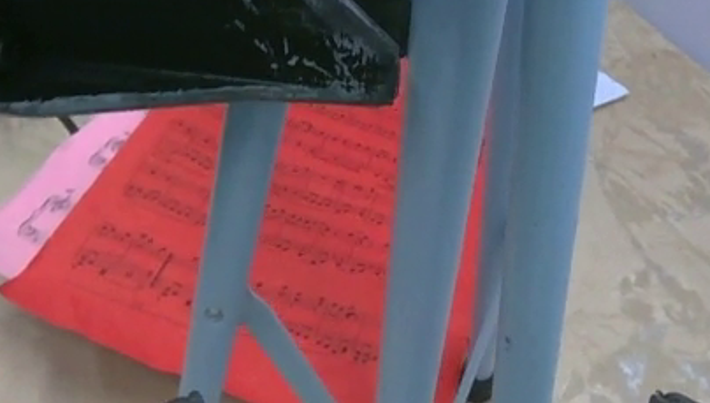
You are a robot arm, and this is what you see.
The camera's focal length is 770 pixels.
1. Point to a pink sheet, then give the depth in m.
[39, 219], 0.393 m
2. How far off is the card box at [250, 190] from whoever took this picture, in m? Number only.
not in view
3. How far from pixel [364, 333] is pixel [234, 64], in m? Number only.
0.246
